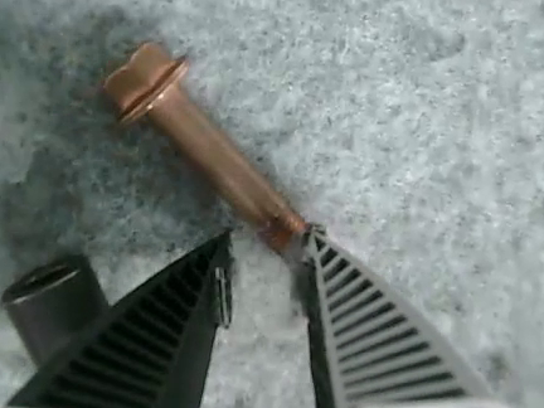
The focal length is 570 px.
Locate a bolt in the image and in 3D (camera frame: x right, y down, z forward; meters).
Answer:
(205, 153), at (-0.015, -0.012, 0.129)

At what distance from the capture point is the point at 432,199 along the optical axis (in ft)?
0.51

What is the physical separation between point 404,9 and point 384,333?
9.0 centimetres

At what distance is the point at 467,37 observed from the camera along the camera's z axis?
0.507 feet

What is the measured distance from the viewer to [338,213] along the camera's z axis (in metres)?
0.15

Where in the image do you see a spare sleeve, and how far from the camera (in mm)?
(54, 304), 118 mm

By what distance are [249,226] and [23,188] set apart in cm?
5.3

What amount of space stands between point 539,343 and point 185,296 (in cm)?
11.1

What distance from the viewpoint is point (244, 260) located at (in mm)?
142

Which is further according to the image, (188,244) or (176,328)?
(188,244)

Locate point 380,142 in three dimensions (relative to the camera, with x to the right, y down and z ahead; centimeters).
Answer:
(2.9, -1.6, 15.0)

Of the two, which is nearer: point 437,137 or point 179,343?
point 179,343

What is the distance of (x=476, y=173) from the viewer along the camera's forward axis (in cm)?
15.9

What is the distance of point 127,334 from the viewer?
102mm

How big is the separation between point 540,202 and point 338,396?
109 millimetres

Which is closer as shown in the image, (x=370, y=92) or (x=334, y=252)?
(x=334, y=252)

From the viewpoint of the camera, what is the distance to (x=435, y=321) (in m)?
0.16

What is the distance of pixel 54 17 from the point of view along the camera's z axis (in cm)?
12.3

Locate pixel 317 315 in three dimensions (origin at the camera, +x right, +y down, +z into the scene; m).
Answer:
(0.009, 0.021, 0.108)
